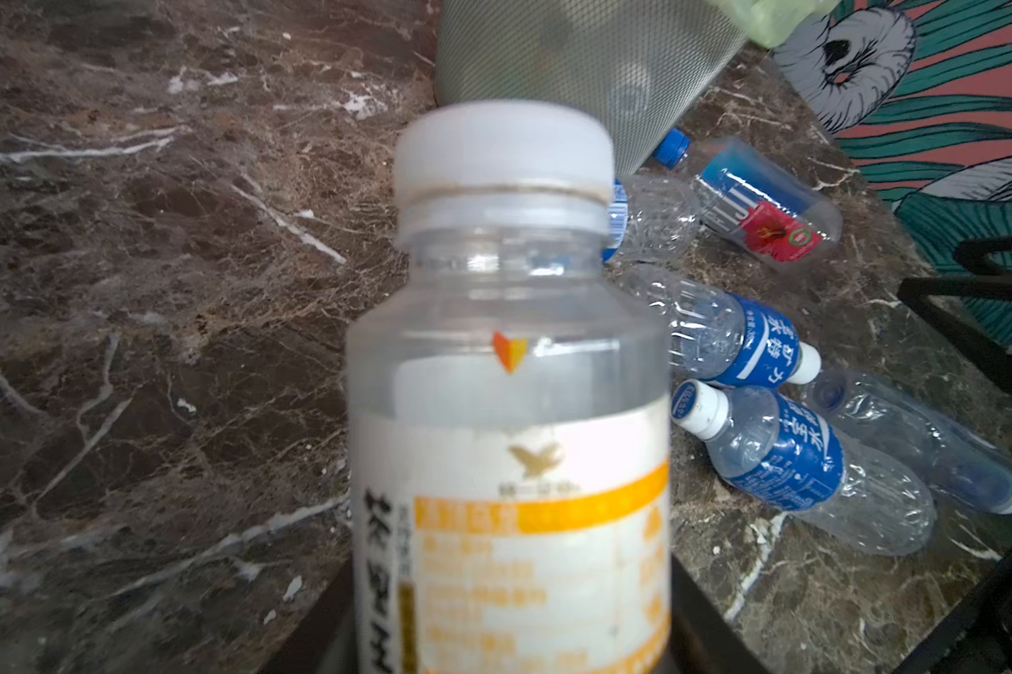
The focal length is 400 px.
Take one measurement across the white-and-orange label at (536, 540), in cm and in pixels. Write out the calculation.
Actual size: about 4.7 cm
Opposite edges: (354, 545), (668, 538)
Size in pixels = sqrt((668 - 354)^2 + (545 - 538)^2) = 314 px
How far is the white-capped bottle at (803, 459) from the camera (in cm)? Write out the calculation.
Actual size: about 5.8 cm
Opposite edges: (778, 508), (824, 421)
Size in pixels = sqrt((824 - 778)^2 + (508 - 421)^2) = 98 px
Distance from the camera = focal length * actual size / size in pixels = 400 * 5.8 / 98 = 23.7 cm
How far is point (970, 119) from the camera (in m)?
0.545
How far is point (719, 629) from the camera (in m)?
0.063
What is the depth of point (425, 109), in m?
0.346
